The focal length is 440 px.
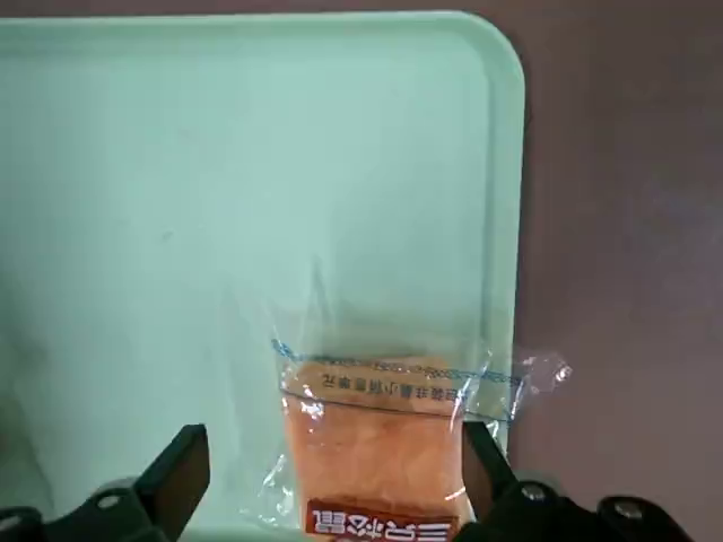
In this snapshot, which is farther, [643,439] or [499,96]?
[643,439]

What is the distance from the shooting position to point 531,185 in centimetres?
20.7

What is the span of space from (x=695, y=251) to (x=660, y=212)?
26 millimetres

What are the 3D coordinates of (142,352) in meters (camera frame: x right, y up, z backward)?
(-0.113, -0.041, -0.224)

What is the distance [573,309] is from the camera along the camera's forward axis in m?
0.214

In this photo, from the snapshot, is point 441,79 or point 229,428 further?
point 229,428

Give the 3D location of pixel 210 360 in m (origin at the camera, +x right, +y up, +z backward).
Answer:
(-0.078, -0.045, -0.223)

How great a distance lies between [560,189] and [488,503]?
0.503 feet

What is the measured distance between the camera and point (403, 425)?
194 mm

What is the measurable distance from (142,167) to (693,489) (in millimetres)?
321

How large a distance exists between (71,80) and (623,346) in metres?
0.297

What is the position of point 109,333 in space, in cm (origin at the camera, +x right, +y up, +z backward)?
(-13.1, -3.1, -22.3)

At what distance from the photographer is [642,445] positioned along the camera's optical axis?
0.729 feet

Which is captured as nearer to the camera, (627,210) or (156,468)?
(156,468)

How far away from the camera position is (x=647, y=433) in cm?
22.1

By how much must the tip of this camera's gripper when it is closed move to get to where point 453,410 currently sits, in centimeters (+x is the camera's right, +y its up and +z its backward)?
(5.0, -0.8, -4.2)

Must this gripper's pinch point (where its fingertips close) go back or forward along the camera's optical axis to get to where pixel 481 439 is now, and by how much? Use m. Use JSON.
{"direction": "back", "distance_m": 0.033}

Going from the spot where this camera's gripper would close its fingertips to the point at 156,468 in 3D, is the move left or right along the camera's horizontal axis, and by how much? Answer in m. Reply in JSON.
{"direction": "left", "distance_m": 0.045}

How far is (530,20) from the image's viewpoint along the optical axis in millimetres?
197

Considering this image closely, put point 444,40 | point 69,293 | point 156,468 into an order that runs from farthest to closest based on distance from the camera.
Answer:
point 69,293 → point 444,40 → point 156,468

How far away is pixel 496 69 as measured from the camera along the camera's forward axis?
193 millimetres

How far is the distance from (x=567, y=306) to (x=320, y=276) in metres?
0.123

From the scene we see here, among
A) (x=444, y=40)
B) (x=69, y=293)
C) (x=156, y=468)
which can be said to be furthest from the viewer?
(x=69, y=293)

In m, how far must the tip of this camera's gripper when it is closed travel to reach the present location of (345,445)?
0.046

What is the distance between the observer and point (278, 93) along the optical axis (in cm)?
20.3

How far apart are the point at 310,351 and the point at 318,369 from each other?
0.081 ft

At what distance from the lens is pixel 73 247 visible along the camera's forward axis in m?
0.218
